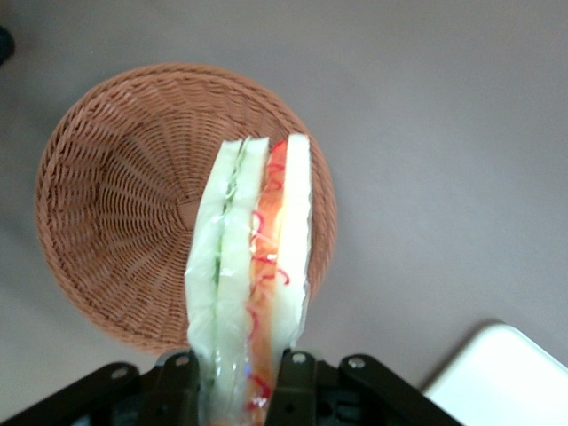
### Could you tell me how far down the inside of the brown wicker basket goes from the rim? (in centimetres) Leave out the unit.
4.4

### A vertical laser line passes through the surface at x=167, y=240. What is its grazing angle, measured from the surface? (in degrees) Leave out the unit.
89

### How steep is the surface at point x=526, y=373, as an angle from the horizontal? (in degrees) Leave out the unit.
0

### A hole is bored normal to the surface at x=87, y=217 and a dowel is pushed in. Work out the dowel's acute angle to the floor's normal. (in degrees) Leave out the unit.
62

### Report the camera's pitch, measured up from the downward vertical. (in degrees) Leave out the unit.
8

